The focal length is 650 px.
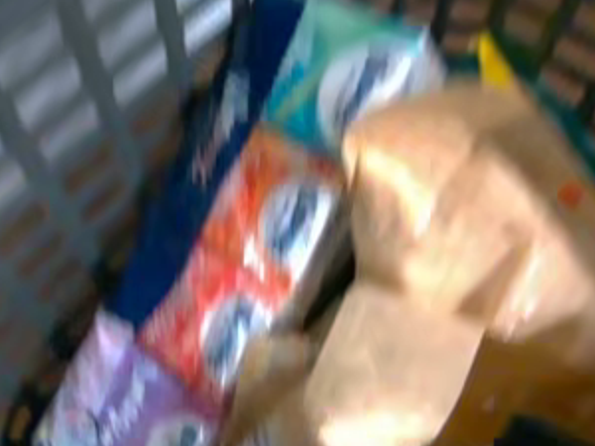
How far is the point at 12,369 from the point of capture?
0.903 feet

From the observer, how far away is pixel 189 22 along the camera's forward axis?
0.796ft

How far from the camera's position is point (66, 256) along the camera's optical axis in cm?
26.7

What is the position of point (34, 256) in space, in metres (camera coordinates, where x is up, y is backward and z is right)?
(-0.014, -0.250, -0.108)

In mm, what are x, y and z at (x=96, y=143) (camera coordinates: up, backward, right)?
(31, -242, -78)

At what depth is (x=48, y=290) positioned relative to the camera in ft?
0.884

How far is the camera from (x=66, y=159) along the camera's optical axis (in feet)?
0.769

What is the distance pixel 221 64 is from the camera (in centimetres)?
27.1

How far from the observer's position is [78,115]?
0.226 meters

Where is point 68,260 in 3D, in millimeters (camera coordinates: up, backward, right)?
(-17, -270, -100)

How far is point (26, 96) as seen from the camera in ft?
0.662

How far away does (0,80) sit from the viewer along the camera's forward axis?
0.189 meters
